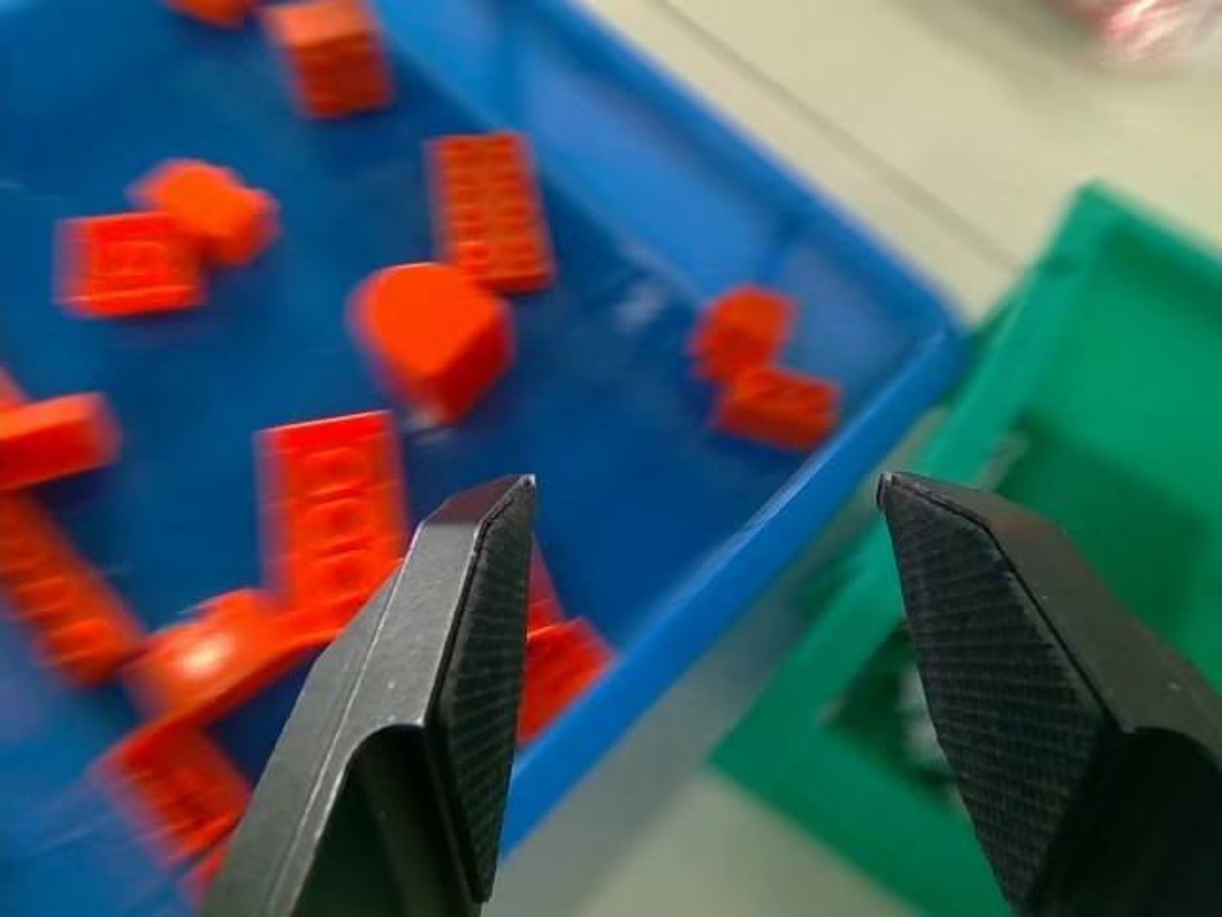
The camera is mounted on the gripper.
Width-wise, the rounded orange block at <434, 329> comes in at 4.6 cm.
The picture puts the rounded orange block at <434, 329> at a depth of 20.9 cm.
